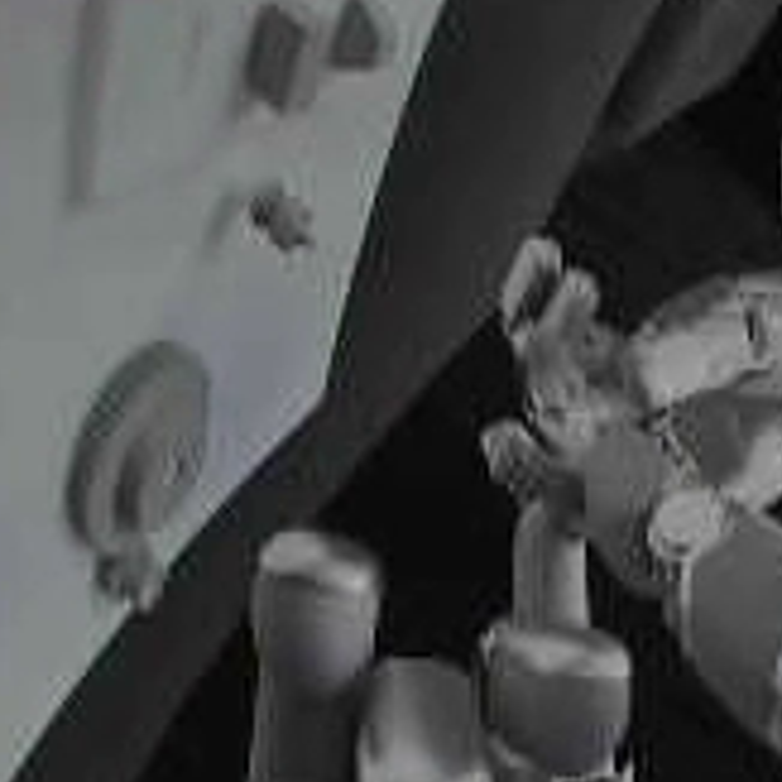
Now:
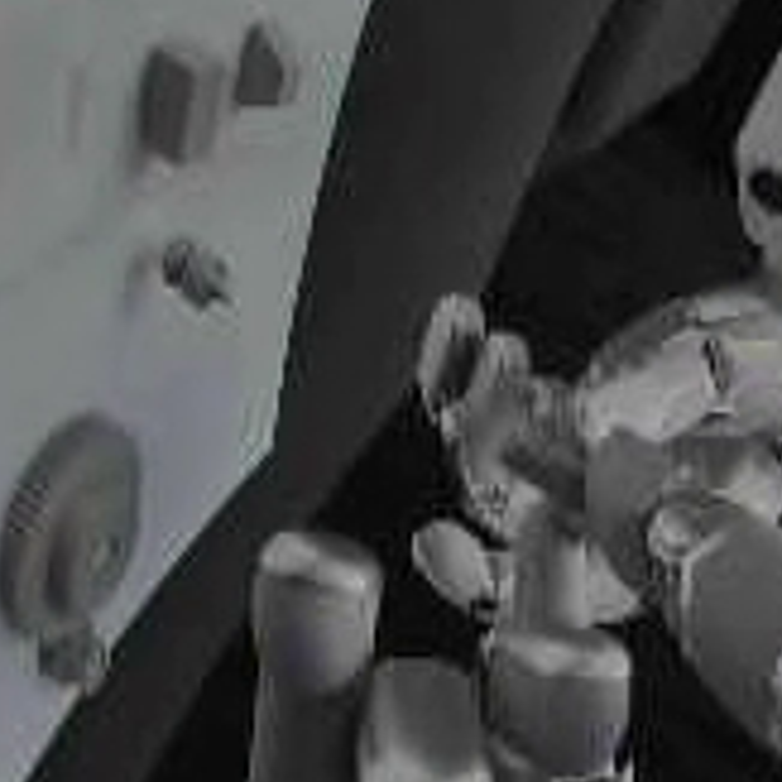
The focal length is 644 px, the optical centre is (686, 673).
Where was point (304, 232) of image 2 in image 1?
[373, 194]
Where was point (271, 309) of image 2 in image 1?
[338, 262]
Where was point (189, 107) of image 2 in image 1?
[296, 61]
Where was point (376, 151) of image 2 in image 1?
[442, 125]
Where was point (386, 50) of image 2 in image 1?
[461, 31]
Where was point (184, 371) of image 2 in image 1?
[258, 310]
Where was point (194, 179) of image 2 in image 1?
[290, 129]
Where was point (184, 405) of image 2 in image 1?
[254, 342]
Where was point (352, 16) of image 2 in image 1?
out of view
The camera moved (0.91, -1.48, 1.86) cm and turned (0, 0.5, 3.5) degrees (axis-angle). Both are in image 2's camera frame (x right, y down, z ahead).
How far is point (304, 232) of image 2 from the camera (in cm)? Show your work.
In image 1: (373, 194)
Lens distortion: too large to triangulate
Depth by eye ≈ 22.7 cm
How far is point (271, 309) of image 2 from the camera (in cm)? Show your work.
In image 1: (338, 262)
Lens distortion: too large to triangulate
Depth by eye ≈ 23.1 cm
